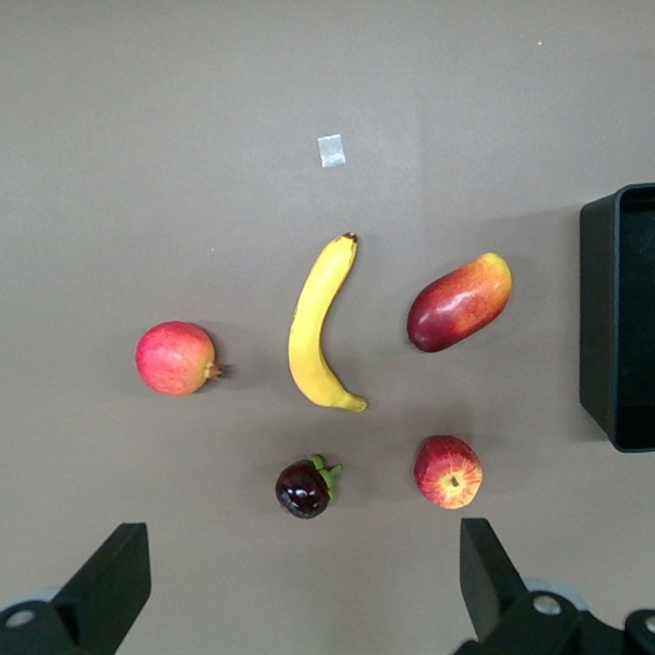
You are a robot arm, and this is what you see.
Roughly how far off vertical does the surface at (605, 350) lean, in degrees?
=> 3°.
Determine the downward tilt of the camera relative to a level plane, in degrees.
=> 79°.
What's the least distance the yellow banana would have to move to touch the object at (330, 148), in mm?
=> 70 mm.
